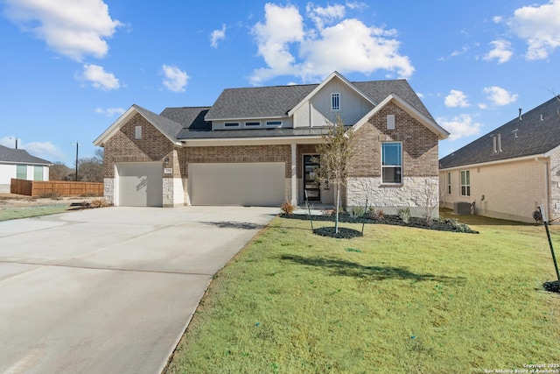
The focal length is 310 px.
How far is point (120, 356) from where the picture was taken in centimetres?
320

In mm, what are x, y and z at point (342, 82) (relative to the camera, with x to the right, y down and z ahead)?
(3567, -5936, 17859)

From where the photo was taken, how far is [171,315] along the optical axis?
406 cm

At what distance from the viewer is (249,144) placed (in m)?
17.9

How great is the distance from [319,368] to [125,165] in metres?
18.4

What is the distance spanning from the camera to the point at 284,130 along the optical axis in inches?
717

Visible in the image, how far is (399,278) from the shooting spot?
17.4 feet

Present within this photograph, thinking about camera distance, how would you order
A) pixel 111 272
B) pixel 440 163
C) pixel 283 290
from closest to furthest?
1. pixel 283 290
2. pixel 111 272
3. pixel 440 163

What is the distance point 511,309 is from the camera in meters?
4.18

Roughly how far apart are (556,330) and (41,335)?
5.92 meters

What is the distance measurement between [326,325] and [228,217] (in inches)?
387

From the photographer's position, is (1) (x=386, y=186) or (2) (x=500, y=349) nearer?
(2) (x=500, y=349)

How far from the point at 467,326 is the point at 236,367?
2.79 m

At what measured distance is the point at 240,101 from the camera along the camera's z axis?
68.8ft

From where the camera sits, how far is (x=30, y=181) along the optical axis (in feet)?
105

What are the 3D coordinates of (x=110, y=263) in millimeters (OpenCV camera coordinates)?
(-3401, 1529, 6293)

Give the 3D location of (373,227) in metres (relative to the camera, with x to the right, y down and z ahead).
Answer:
(3.22, 1.39, 10.81)

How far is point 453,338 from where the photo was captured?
3.48 metres

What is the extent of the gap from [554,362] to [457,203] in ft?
59.7

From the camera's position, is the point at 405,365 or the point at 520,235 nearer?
the point at 405,365

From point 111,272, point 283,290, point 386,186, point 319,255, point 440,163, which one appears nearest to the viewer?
point 283,290

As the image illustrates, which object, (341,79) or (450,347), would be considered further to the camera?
(341,79)

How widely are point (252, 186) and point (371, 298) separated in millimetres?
14354
